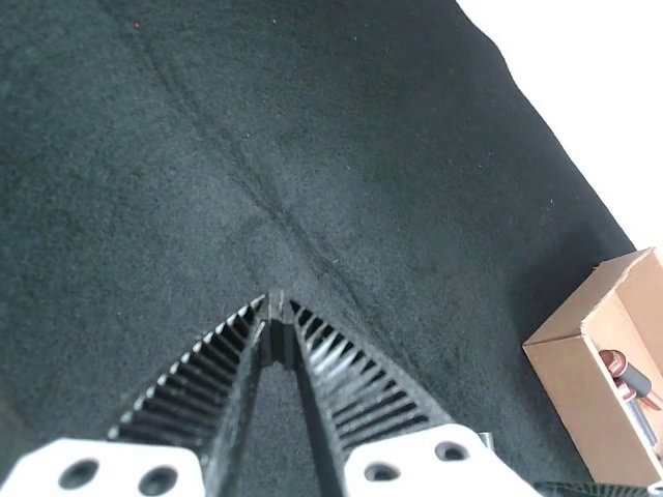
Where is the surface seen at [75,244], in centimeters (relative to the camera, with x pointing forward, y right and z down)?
(23.8, -13.1, -0.1)

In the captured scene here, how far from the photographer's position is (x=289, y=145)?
326mm

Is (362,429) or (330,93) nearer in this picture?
(362,429)

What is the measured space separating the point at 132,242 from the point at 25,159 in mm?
66

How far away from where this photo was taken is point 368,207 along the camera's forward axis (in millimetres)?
340

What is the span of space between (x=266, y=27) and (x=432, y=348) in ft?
0.882

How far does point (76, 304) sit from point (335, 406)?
0.605 ft

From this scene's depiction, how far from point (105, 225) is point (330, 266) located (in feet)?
0.440

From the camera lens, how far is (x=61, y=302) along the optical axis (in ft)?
0.738

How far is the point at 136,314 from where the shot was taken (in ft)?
0.785

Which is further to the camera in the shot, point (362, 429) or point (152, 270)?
point (152, 270)

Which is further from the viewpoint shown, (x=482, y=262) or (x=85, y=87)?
(x=482, y=262)

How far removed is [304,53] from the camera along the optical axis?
0.370m

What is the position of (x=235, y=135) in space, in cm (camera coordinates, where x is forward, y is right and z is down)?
(30.7, -6.4, -7.4)

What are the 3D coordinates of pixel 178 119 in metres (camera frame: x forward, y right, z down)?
(0.293, -0.096, -0.080)

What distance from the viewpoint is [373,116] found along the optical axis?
1.253ft

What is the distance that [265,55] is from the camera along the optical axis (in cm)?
34.8

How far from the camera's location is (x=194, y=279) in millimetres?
262

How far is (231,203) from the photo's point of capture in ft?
0.946

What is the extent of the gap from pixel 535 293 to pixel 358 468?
0.366 m

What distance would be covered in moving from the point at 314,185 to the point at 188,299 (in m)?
0.118

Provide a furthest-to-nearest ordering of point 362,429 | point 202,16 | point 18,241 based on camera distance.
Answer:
point 202,16 > point 18,241 > point 362,429

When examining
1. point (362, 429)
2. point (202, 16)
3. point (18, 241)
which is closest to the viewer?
point (362, 429)
